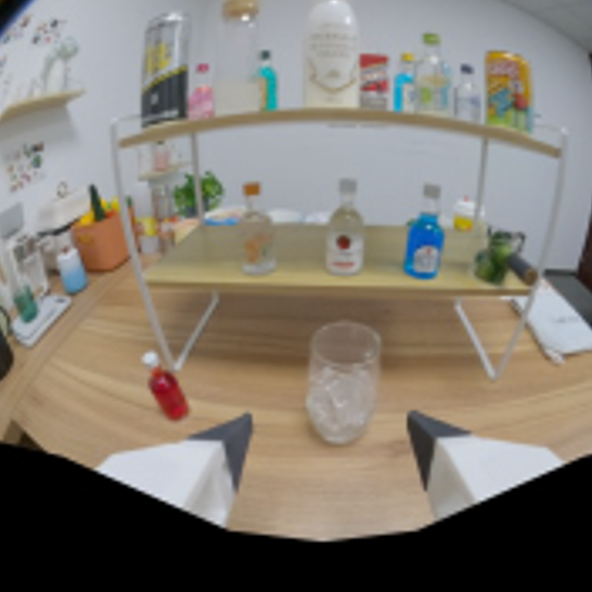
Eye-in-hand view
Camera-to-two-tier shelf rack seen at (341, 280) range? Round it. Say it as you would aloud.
Twelve inches.
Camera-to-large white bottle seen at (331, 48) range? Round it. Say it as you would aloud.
Seven inches.
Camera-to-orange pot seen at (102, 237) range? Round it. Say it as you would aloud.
Twenty-six inches.
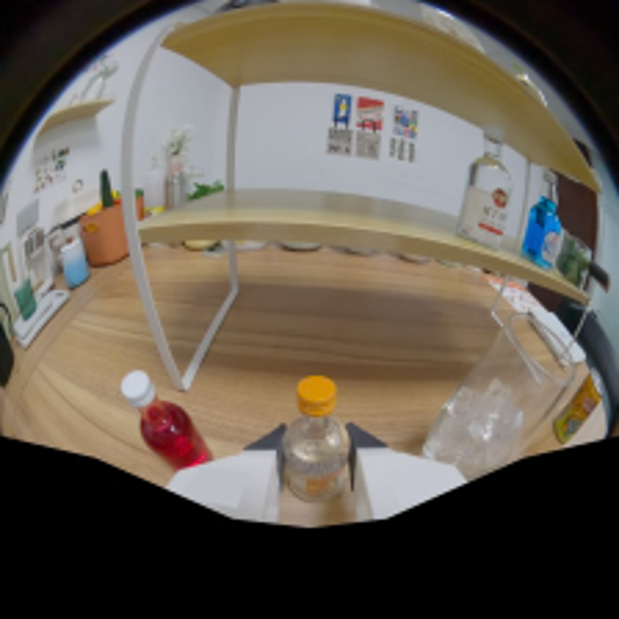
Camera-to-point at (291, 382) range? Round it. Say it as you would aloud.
Nine inches.
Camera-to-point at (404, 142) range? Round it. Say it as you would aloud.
Fifty-seven inches.
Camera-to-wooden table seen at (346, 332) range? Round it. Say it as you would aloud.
Twelve inches.
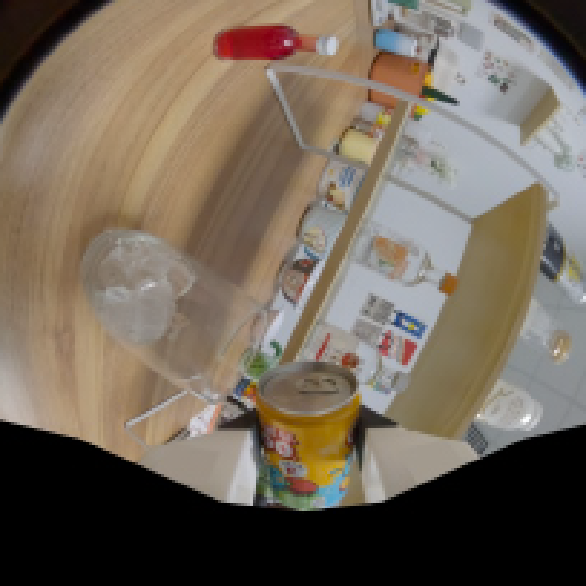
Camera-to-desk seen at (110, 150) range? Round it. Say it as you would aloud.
Four inches.
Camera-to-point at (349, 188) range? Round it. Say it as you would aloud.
Twenty-one inches.
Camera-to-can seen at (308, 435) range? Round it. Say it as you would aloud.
Three inches.
